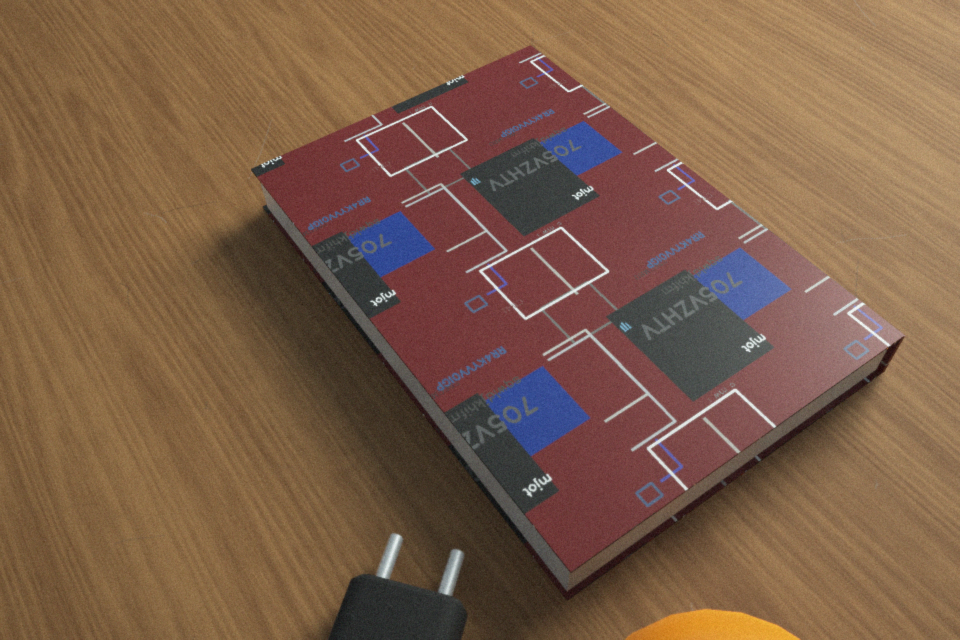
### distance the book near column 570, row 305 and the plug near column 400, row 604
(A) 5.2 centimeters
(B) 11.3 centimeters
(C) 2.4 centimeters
(B)

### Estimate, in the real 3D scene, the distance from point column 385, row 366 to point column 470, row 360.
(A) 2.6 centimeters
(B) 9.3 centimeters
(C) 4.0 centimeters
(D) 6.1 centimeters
(C)

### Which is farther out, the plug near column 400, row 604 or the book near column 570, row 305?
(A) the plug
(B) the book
(B)

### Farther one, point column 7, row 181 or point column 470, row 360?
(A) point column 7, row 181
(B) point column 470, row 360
(A)

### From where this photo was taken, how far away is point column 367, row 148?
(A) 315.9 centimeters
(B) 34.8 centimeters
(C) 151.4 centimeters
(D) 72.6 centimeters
(B)

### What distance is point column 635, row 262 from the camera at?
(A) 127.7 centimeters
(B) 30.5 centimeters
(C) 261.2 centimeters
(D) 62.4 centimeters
(B)

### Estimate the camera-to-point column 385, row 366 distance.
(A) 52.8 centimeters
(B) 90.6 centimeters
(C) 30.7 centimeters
(C)

